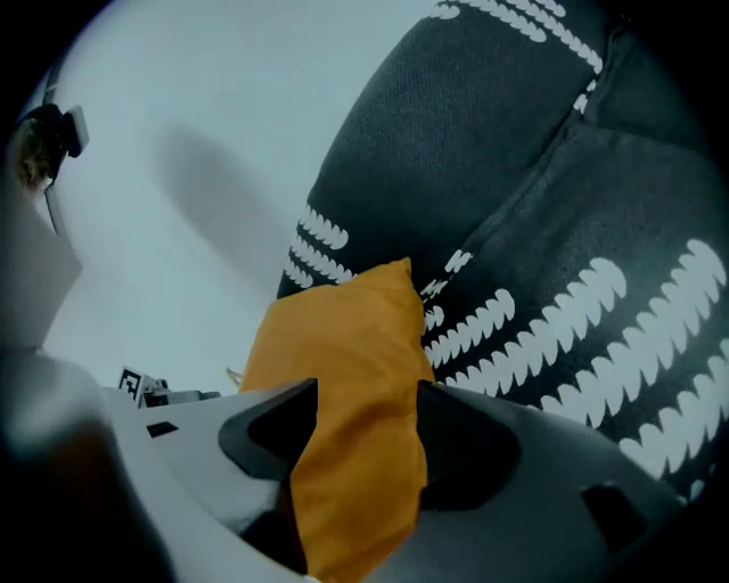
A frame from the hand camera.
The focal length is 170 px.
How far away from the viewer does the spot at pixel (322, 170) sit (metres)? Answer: 0.257 m
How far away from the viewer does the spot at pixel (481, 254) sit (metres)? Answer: 0.232 m
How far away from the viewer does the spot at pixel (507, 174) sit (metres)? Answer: 0.184 m
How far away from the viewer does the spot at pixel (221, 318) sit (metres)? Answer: 0.573 m
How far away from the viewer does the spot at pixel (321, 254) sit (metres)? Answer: 0.331 m
